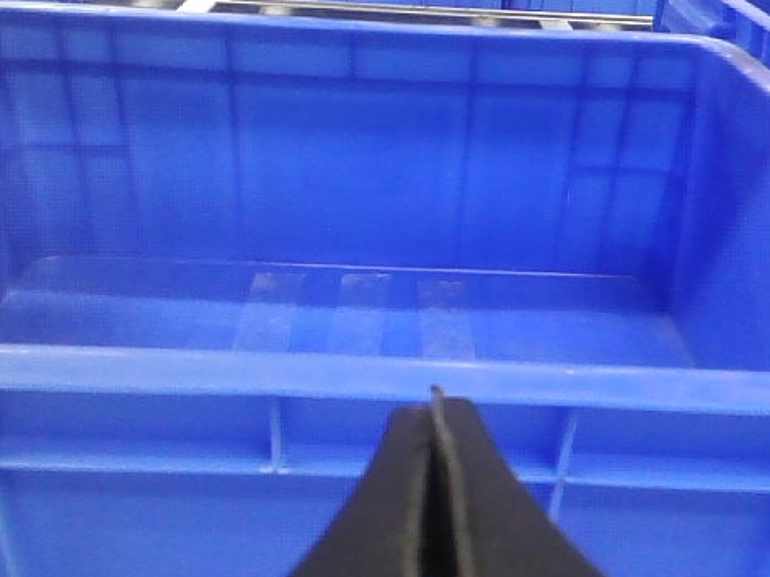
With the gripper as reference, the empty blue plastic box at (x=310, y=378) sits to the left.
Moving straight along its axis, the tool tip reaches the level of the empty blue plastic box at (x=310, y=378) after 0.05 meters.
